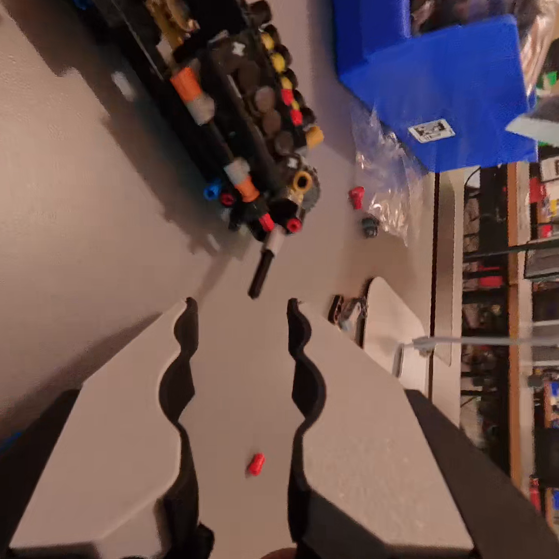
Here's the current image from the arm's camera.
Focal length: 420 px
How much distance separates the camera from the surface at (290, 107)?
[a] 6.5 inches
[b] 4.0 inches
a

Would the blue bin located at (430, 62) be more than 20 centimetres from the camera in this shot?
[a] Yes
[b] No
a

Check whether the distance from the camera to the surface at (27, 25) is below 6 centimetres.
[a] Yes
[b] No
b

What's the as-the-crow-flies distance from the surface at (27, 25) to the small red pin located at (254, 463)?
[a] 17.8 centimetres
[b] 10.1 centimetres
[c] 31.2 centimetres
a

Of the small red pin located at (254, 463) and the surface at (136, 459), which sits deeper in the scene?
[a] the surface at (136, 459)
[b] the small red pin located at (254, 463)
b

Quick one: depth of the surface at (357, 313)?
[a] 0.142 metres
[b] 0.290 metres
b

